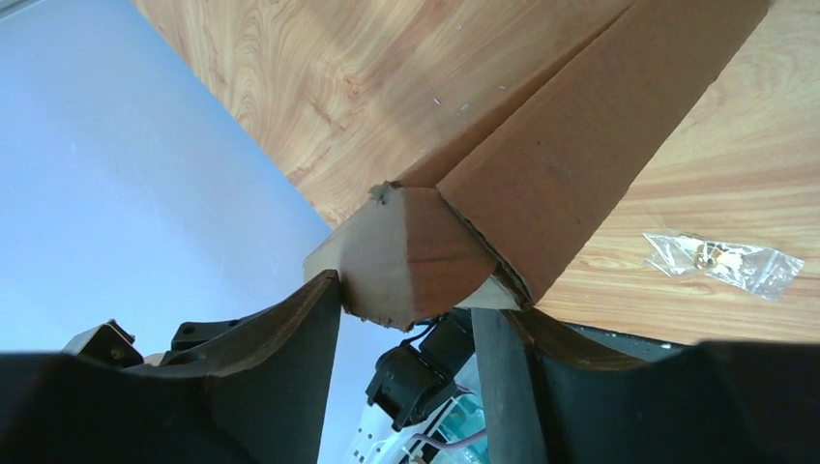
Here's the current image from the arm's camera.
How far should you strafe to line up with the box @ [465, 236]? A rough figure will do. Right: 2cm.
